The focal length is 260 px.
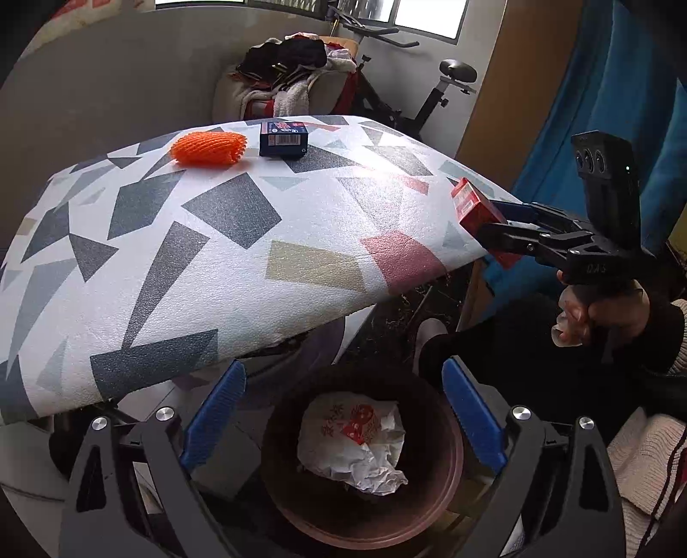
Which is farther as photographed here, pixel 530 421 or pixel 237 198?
pixel 237 198

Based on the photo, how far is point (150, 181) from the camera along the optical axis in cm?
30.6

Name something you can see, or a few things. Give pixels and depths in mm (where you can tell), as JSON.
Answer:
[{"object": "crumpled white paper bag", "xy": [352, 438]}, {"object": "blue box", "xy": [284, 138], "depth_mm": 377}, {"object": "orange foam net", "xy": [208, 147]}, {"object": "patterned table", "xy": [241, 253], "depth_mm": 236}, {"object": "dark round bin", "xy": [447, 464]}]

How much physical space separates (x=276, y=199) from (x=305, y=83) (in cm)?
92.4

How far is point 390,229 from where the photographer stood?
0.30 metres

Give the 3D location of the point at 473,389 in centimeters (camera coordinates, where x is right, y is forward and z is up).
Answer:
(5.0, 8.7, -4.0)

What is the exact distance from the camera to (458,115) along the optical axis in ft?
3.84

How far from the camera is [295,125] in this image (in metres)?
0.41

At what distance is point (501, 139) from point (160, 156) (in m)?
1.16

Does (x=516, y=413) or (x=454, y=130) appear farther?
(x=454, y=130)

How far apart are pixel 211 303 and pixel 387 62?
1.86 metres

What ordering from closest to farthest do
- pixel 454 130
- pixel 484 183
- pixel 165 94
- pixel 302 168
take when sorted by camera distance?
pixel 302 168 → pixel 484 183 → pixel 165 94 → pixel 454 130

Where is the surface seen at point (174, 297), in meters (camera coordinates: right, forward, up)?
(-0.141, 0.191, -0.010)

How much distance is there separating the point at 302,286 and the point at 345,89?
1.29 m

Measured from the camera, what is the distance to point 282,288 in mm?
218

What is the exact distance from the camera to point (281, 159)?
387 millimetres

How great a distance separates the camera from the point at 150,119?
78.2 centimetres

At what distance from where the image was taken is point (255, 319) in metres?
0.20
